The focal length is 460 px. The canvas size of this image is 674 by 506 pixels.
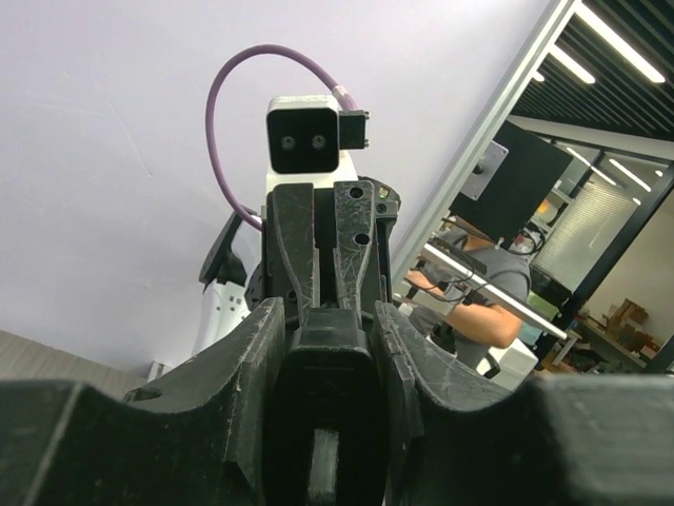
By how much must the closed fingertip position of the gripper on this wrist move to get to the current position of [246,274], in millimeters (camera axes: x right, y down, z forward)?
(-117, 10, 464)

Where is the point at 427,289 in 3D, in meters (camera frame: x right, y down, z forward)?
(0.191, 0.077, 0.967)

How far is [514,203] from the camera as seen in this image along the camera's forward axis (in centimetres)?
87.9

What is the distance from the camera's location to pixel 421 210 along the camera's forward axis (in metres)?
0.779

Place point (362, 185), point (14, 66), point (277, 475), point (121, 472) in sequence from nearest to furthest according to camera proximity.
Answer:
point (121, 472)
point (277, 475)
point (362, 185)
point (14, 66)

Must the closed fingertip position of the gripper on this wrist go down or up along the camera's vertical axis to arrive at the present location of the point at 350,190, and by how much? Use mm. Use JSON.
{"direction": "up", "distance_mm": 53}

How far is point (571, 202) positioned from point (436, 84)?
5105mm

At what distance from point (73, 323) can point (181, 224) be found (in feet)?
0.792

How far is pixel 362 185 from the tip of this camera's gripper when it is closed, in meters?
0.120

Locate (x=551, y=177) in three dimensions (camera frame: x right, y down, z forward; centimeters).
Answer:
(40.3, -14.1, 85.2)

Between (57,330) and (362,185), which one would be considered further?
(57,330)

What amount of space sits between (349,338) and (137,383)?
28.72 inches

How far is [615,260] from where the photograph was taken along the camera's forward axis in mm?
4298

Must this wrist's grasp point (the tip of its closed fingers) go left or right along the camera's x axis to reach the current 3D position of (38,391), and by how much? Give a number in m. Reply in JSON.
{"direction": "left", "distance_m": 0.019}

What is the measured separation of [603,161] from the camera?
16.361 ft

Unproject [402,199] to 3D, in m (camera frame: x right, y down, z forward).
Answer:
(0.112, -0.090, 0.771)

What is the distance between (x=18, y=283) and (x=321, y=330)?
0.747 metres

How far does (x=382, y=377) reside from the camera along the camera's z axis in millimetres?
112

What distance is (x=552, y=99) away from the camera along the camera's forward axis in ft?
16.851

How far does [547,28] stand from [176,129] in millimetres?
581

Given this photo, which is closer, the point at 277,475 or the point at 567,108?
the point at 277,475

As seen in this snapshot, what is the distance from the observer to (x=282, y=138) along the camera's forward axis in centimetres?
26.6

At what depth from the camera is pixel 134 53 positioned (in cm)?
62.3

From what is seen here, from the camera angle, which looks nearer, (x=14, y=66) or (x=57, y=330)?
(x=14, y=66)

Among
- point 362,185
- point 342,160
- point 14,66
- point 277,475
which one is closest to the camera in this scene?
point 277,475

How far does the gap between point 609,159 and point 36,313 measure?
217.43 inches

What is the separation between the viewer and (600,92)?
13.732ft
